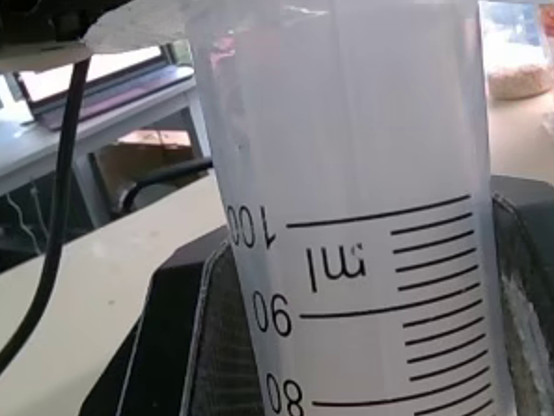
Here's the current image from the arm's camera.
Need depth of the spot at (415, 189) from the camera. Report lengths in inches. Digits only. 3.0
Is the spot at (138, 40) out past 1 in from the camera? Yes.
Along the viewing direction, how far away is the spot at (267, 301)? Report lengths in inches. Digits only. 3.3
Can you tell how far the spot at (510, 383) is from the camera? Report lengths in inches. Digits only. 3.5
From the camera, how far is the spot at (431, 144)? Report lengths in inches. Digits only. 3.1
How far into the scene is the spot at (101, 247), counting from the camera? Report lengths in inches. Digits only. 22.9
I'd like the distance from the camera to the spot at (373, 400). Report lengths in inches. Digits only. 3.2
